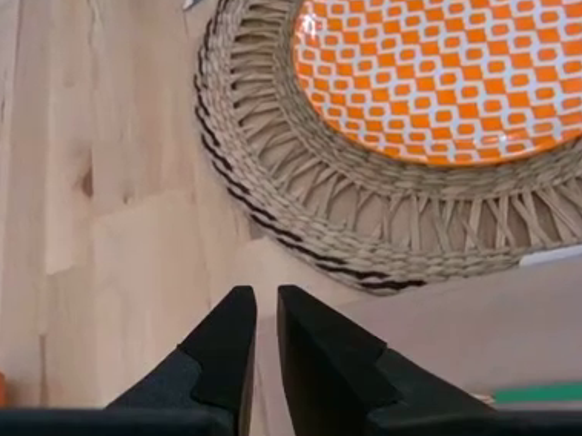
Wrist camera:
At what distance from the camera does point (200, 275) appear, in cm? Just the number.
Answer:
33.8
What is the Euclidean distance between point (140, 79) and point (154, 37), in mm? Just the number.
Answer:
45
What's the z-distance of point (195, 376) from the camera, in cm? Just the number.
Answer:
6.4
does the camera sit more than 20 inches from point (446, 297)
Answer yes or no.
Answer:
No
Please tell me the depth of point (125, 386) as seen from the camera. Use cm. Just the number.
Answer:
31.9
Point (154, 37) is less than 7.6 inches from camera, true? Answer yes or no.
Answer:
No
